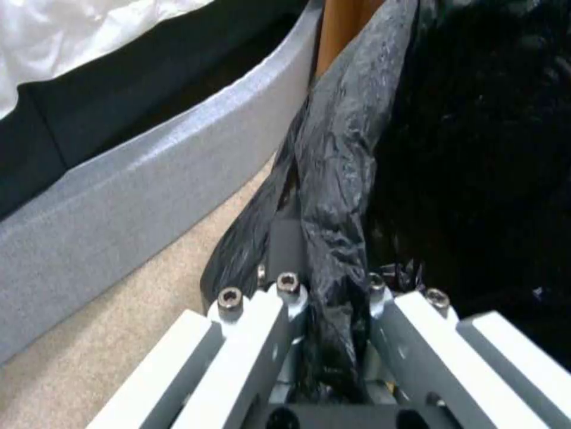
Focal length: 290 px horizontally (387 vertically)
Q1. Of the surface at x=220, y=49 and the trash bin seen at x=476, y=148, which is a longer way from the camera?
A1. the surface at x=220, y=49

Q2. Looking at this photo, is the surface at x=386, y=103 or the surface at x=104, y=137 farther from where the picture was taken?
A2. the surface at x=104, y=137

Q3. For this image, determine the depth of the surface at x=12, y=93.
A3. about 29.9 cm

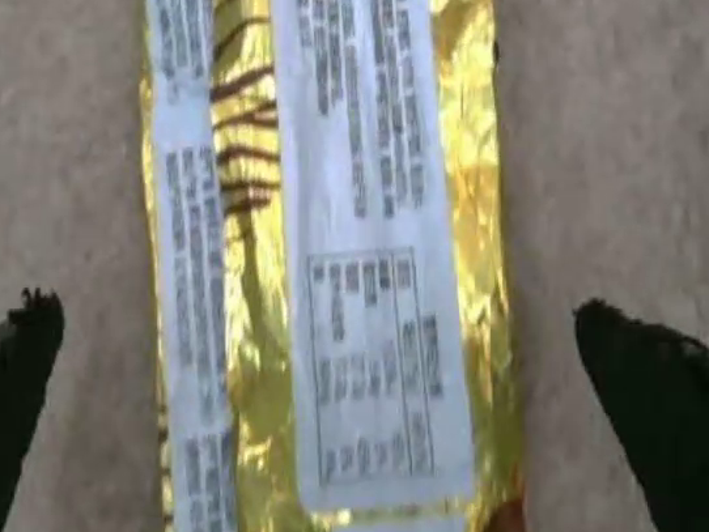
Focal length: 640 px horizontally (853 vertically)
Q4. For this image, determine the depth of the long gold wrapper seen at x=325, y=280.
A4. about 12.5 cm

